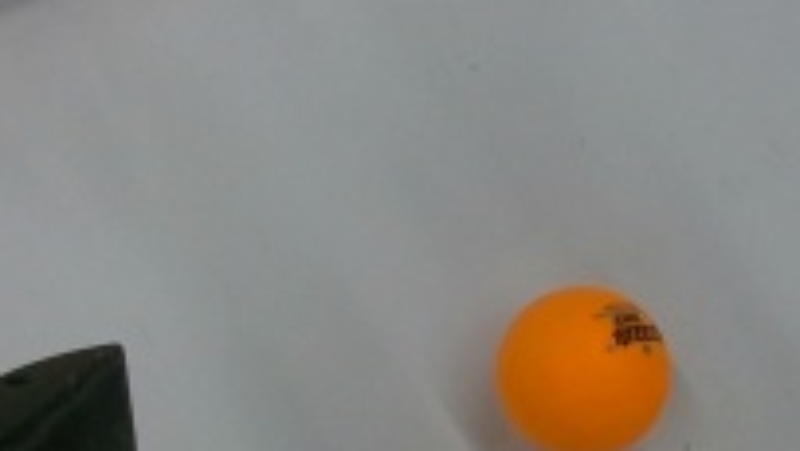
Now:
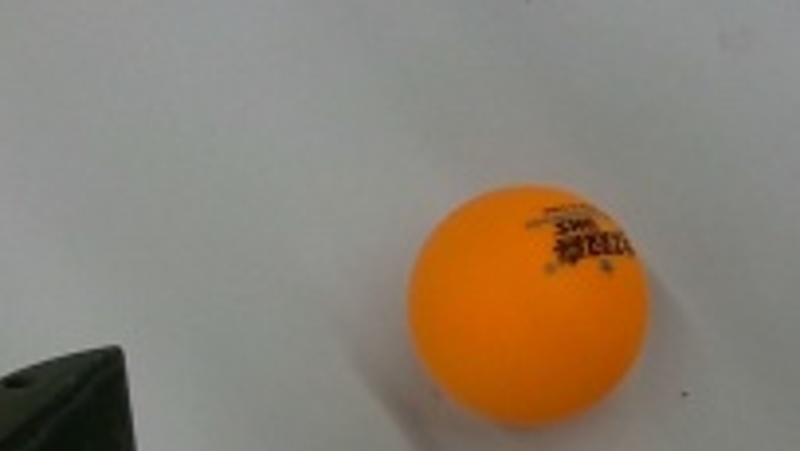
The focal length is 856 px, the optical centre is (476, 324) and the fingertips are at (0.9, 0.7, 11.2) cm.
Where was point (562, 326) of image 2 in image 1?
[613, 389]
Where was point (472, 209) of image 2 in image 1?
[551, 300]
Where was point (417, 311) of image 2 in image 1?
[505, 371]
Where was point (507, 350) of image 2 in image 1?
[575, 404]
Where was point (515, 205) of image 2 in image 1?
[584, 300]
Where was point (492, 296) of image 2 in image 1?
[566, 363]
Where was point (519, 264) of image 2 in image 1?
[588, 343]
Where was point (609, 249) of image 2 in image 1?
[649, 336]
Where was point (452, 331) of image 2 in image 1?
[535, 386]
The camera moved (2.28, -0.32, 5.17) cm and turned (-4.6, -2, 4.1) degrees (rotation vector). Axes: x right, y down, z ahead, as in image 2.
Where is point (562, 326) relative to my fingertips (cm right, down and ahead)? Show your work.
In image 1: (613, 389)
Lens distortion: small
Corrected for the turn = (613, 389) rotated by (4.6, 2, -4.1) degrees = (645, 309)
Shift in x = 645 − 562 = 83 px
Pixels from centre = 645 − 476 = 169 px
Depth = (focal length × move right − pixels from centre × move ahead) / shift = (856 × 2.28 − 169 × 5.17) / 83 = (1951.68 − 873.73) / 83 = 1077.95 / 83 = 13.0 cm
Right of the camera = (x − centre x) × depth / focal length = (562 − 476) × 13.0 / 856 = 1.3 cm
Down from the camera = (y − centre y) × depth / focal length = (326 − 324) × 13.0 / 856 = 0.0 cm
From the fingertips = (right, down, depth) − fingertips = (1.3, 0.0, 13.0) − (0.9, 0.7, 11.2) = (0.4, -0.7, 1.8) cm
Between the fingers? no
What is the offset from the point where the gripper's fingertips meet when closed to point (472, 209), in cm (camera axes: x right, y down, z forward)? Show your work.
In image 1: (551, 300)
Lens distortion: small
Corrected for the turn = (551, 300) rotated by (4.6, 2, -4.1) degrees = (577, 224)
Shift in x = 577 − 472 = 105 px
Pixels from centre = 577 − 476 = 101 px
Depth = (focal length × move right − pixels from centre × move ahead) / shift = (856 × 2.28 − 101 × 5.17) / 105 = (1951.68 − 522.17) / 105 = 1429.51 / 105 = 13.6 cm
Right of the camera = (x − centre x) × depth / focal length = (472 − 476) × 13.6 / 856 = -0.1 cm
Down from the camera = (y − centre y) × depth / focal length = (209 − 324) × 13.6 / 856 = -1.8 cm
From the fingertips = (right, down, depth) − fingertips = (-0.1, -1.8, 13.6) − (0.9, 0.7, 11.2) = (-1.0, -2.5, 2.4) cm
Between the fingers? no
